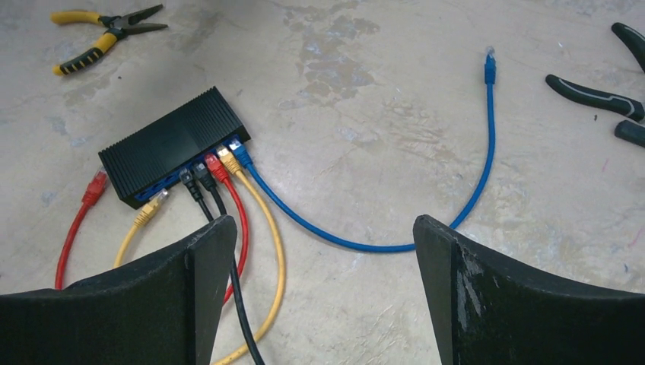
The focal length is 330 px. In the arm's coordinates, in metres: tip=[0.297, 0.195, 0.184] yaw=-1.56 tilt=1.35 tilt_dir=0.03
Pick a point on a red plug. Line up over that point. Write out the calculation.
Red plug: pixel (214, 163)
Where the gripper would land: (340, 311)
Gap right in the image ≈ -0.124 m
Gap up in the image ≈ 0.138 m
Image right, in the arm's axes = (cos(yaw), sin(yaw)) = (cos(-1.56), sin(-1.56)) = (0.011, -1.000)
Image up, in the arm's axes = (-sin(yaw), cos(yaw)) = (1.000, 0.011)
Move = gap right × image right + gap up × image up = -0.124 × (0.011, -1.000) + 0.138 × (1.000, 0.011) = (0.137, 0.126) m
Target = tip + move = (0.297, 0.195) + (0.137, 0.126) = (0.434, 0.321) m
Length of the move = √(0.137² + 0.126²) = 0.186 m
Lined up to begin with (within 0.02 m)? 0.186 ≥ 0.02, so no
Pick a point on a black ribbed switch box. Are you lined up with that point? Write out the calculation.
Black ribbed switch box: pixel (144, 160)
Where the gripper would land: (340, 311)
Gap right in the image ≈ -0.193 m
Gap up in the image ≈ 0.139 m
Image right, in the arm's axes = (cos(yaw), sin(yaw)) = (cos(-1.56), sin(-1.56)) = (0.011, -1.000)
Image up, in the arm's axes = (-sin(yaw), cos(yaw)) = (1.000, 0.011)
Move = gap right × image right + gap up × image up = -0.193 × (0.011, -1.000) + 0.139 × (1.000, 0.011) = (0.137, 0.195) m
Target = tip + move = (0.297, 0.195) + (0.137, 0.195) = (0.434, 0.390) m
Length of the move = √(0.137² + 0.195²) = 0.238 m
Lined up (within 0.02 m)? 0.238 ≥ 0.02, so no
